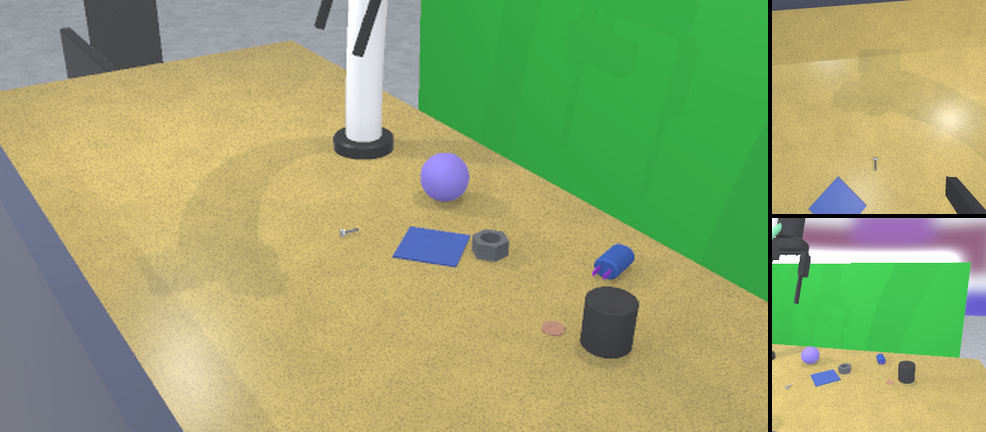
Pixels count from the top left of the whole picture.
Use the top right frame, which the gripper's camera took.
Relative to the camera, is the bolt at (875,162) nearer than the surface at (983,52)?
yes
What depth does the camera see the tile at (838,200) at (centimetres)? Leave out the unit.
31
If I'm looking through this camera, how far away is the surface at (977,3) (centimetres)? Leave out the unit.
42
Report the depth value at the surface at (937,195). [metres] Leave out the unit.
0.33
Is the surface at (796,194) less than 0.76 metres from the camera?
yes
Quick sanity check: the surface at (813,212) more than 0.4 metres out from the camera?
no
